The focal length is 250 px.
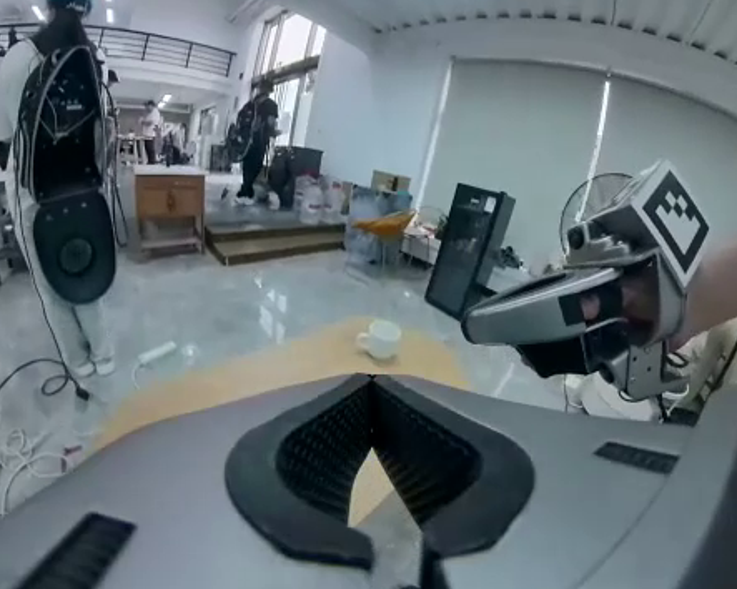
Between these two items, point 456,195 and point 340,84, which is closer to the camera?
point 456,195

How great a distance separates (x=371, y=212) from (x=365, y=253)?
494 mm

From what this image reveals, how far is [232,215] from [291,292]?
58.77 inches

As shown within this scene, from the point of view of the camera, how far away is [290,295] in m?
2.00

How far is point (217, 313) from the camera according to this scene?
1600mm

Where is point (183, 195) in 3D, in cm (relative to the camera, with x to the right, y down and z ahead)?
(-164.4, -80.2, 179.4)

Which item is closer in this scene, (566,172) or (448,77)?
(566,172)

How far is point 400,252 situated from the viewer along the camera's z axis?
3246mm

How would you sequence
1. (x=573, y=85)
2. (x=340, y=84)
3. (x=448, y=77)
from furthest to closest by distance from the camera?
1. (x=340, y=84)
2. (x=448, y=77)
3. (x=573, y=85)

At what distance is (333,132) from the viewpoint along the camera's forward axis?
3445 mm

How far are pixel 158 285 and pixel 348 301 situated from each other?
5.065 feet

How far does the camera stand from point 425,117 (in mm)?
2473

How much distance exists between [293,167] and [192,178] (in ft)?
5.33

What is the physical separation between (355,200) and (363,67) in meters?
2.15

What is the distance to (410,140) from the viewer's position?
2.70 metres

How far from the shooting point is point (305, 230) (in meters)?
2.99

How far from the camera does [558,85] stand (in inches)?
61.76

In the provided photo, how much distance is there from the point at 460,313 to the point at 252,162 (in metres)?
3.01

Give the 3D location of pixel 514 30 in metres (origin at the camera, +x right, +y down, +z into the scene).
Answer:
(1.529, -2.579, 1.422)

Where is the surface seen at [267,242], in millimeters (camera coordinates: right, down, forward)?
(-1108, -543, 2569)

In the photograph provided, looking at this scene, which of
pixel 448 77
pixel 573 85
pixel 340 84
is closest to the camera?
pixel 573 85

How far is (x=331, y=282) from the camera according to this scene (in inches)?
91.79

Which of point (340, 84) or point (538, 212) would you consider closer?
point (538, 212)
